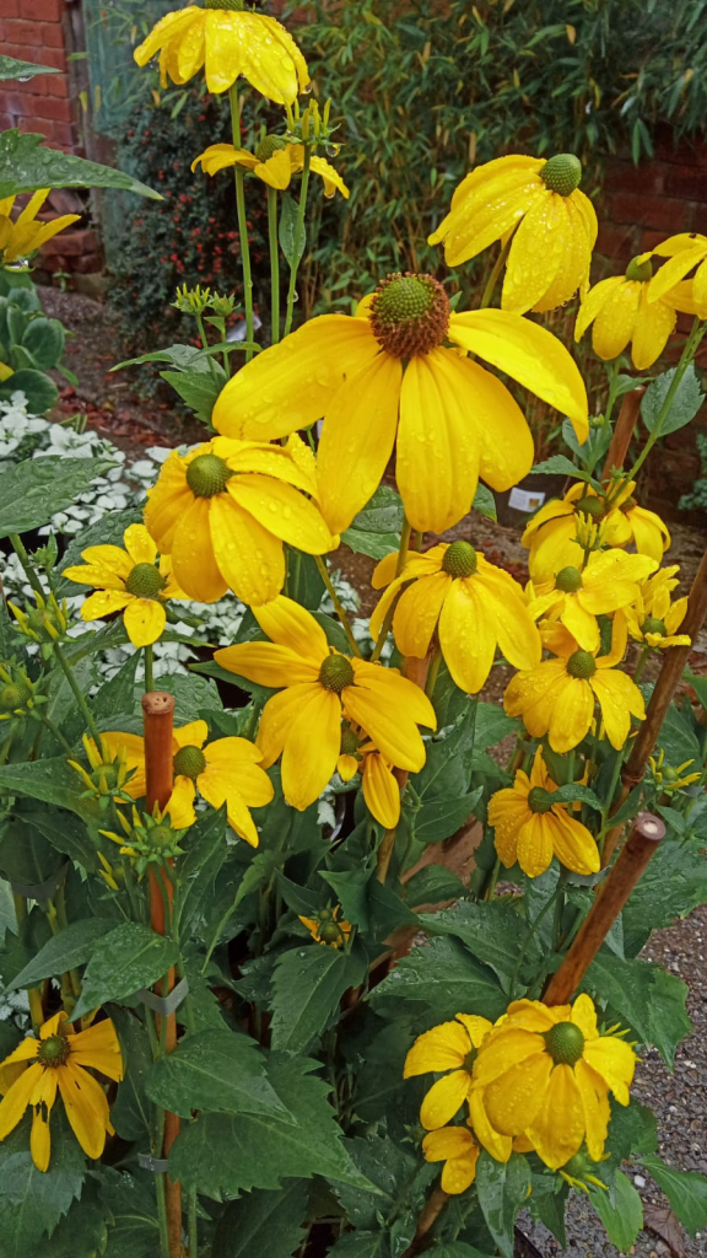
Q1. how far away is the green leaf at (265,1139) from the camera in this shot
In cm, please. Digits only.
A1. 58.1

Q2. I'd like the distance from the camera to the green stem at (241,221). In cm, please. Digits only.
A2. 57.3

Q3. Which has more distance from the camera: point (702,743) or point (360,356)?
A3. point (702,743)

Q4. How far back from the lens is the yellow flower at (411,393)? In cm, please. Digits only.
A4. 44.8

